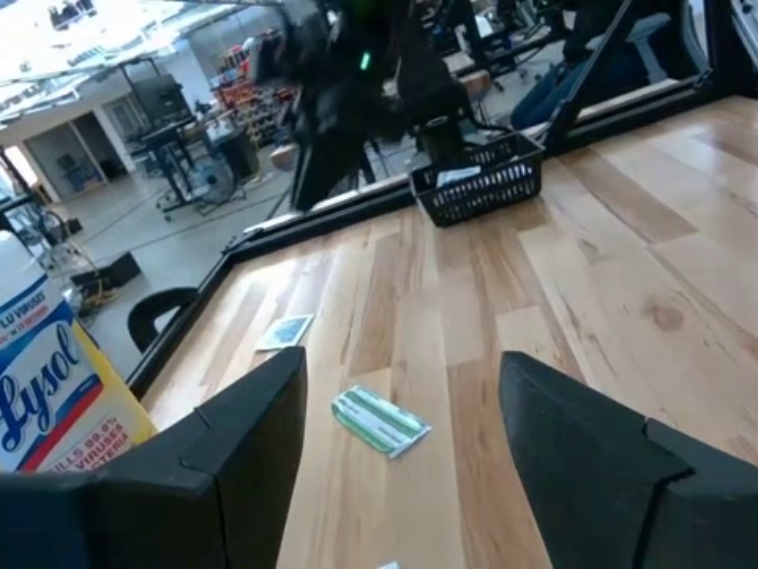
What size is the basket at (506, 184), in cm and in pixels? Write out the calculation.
Actual size ~ 15.3 cm
Opposite edges: (421, 200), (540, 159)
Size in pixels = sqrt((540 - 421)**2 + (200 - 159)**2) = 126 px
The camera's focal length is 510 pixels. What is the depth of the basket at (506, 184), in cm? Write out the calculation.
Distance = focal length * actual size / size in pixels = 510 * 15.3 / 126 = 61.9 cm
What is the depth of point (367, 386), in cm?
41.5
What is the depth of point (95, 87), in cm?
448.0
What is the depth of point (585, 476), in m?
0.075
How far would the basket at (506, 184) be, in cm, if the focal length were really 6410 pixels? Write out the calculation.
Distance = focal length * actual size / size in pixels = 6410 * 15.3 / 126 = 778.4 cm
